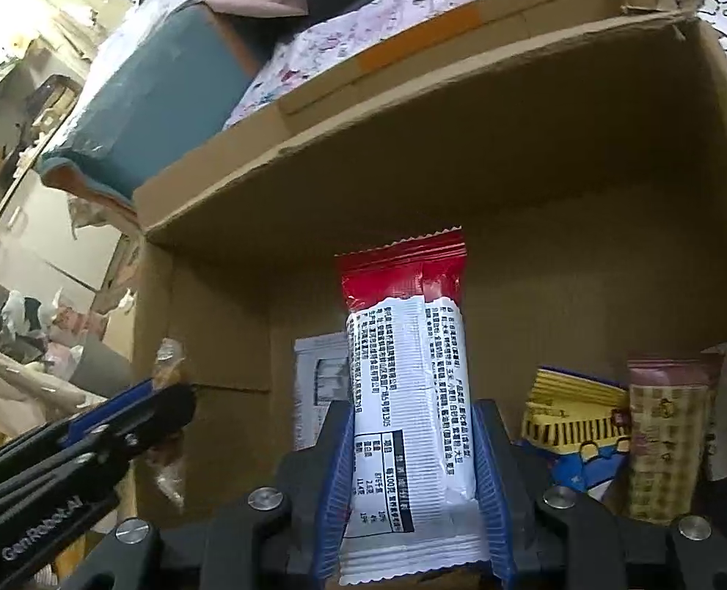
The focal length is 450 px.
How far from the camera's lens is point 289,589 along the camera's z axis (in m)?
0.065

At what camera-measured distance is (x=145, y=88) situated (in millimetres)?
549

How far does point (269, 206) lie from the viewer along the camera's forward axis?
211 mm

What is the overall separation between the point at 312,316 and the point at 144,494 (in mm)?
149

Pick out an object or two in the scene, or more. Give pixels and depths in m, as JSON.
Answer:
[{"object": "red-and-white snack bar", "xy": [409, 384], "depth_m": 0.119}, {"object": "loose snack packets", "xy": [578, 421], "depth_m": 0.138}]

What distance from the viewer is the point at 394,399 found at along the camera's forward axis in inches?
4.64

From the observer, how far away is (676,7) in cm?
10.4

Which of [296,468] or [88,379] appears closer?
[296,468]

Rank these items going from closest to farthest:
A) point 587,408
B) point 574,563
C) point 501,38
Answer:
point 574,563 < point 587,408 < point 501,38

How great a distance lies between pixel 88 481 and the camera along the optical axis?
0.352ft

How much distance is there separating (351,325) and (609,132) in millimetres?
120

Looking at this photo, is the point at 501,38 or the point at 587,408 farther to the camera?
the point at 501,38

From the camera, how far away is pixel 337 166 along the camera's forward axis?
180mm

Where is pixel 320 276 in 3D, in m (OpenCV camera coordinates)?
(-0.027, -0.012, 0.286)

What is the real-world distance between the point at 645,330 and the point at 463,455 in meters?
0.116

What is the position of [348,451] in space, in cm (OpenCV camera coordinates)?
(-0.4, 3.8, 10.5)

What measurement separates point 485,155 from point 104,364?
69.68 inches

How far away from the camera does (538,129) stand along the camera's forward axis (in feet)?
0.493
